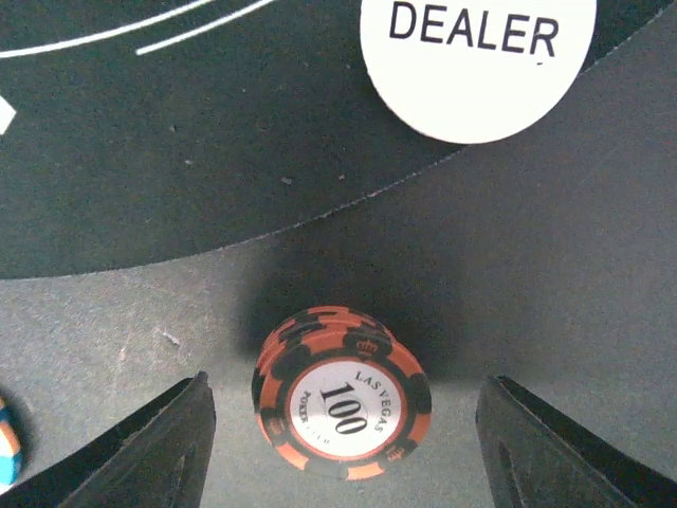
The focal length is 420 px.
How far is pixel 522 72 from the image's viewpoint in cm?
8.5

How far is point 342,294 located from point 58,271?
71 millimetres

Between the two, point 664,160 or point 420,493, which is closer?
point 664,160

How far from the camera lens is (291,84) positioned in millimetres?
90

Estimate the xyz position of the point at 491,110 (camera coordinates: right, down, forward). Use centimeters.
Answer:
(3.3, -3.1, 8.7)

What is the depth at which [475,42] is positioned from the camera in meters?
0.084

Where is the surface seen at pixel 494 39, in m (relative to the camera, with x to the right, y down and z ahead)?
(0.033, -0.044, 0.084)

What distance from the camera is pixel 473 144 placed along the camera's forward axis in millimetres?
95

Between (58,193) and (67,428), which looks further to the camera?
(67,428)

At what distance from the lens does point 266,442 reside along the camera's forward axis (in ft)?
0.387

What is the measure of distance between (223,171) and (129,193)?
23mm

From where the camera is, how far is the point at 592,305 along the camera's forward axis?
10.6 centimetres

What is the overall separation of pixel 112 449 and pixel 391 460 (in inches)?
2.52

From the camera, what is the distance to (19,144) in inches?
3.70

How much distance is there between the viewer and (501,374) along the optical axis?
0.365 feet

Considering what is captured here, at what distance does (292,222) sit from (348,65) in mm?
37

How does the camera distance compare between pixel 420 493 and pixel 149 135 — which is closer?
pixel 149 135

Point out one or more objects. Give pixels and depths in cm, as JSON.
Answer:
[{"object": "mat", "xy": [159, 159], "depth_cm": 9.5}, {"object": "tabletop", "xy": [561, 265], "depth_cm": 10.3}, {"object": "white DEALER button", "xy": [476, 58], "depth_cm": 8.5}]
